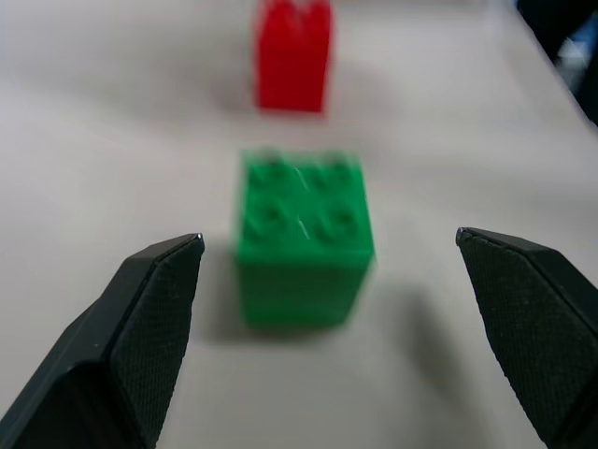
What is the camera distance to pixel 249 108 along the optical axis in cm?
17.8

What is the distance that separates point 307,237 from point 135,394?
0.048 meters

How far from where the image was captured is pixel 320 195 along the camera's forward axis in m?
0.097

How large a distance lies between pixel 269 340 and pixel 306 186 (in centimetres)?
4.7

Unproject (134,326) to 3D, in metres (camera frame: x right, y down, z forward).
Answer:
(-0.027, 0.017, 0.061)

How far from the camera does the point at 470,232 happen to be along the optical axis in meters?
0.097

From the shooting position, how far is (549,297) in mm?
65

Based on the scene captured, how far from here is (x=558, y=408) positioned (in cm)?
6.3

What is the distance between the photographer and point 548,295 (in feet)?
0.216

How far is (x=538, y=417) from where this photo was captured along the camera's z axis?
68 mm

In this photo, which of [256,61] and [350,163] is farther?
[256,61]

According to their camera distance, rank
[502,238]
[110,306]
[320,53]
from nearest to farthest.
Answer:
[110,306]
[502,238]
[320,53]

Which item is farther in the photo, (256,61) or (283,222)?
(256,61)

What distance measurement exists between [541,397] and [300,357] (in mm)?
60

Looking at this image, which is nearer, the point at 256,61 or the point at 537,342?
the point at 537,342

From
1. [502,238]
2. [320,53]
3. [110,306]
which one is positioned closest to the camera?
[110,306]

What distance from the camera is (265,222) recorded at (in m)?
0.090

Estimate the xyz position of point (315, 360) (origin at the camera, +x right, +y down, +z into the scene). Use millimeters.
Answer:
(5, 39, 107)

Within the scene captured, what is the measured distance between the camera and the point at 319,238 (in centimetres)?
8.9

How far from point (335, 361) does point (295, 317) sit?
1.8cm

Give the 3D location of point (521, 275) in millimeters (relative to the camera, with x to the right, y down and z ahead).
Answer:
(45, 10, 73)

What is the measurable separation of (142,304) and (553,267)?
0.249ft
